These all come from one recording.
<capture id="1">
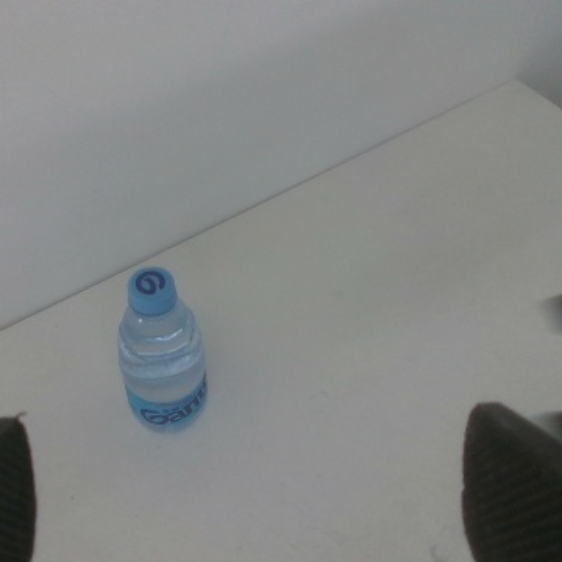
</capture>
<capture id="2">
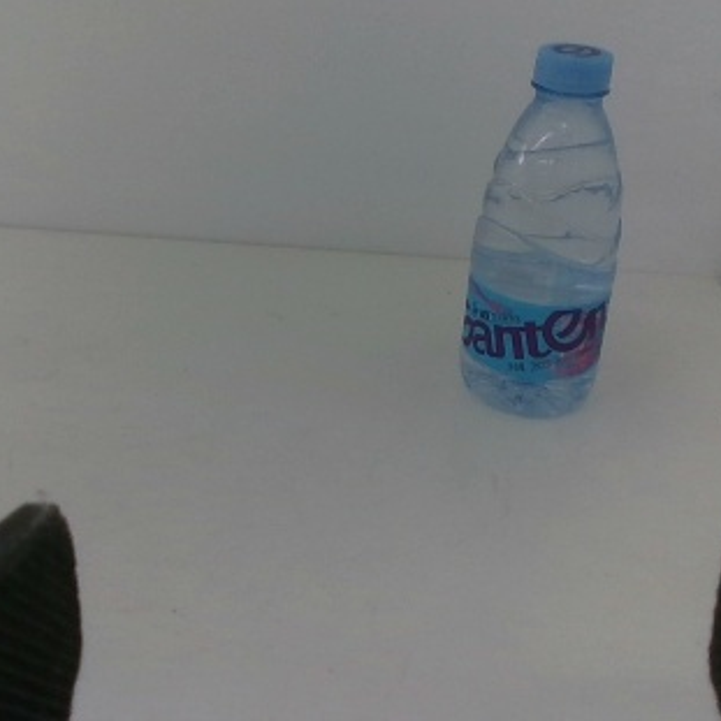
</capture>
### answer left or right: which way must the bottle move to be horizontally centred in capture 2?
Left.

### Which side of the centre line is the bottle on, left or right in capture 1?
Left.

